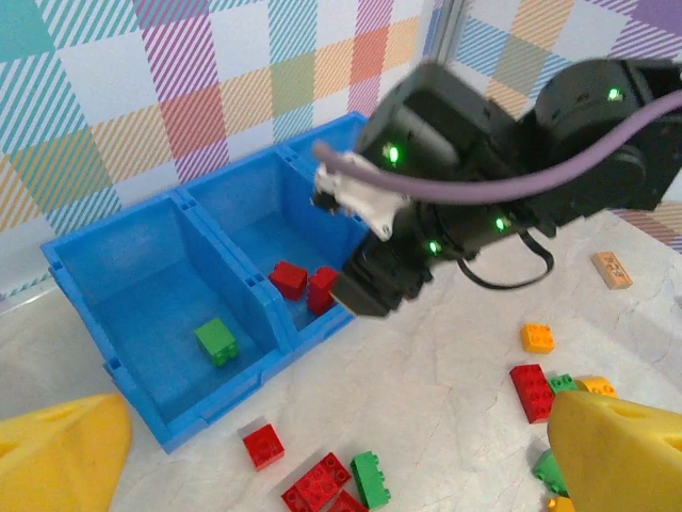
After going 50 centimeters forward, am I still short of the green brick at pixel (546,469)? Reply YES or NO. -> NO
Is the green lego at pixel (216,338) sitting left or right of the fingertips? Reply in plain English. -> Relative to the gripper, the green lego at pixel (216,338) is on the left.
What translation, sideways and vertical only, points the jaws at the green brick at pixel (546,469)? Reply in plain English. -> Relative to where the gripper currently aims, the green brick at pixel (546,469) lies 22 centimeters right and 31 centimeters down.
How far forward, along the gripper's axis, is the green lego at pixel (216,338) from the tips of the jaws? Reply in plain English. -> To be level with the green lego at pixel (216,338), the gripper must still advance 32 centimeters.
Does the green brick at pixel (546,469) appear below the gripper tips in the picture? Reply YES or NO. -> YES.
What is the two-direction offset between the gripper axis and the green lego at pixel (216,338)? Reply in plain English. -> Aligning the claw with the green lego at pixel (216,338) in the gripper frame takes 13 centimeters left and 22 centimeters down.
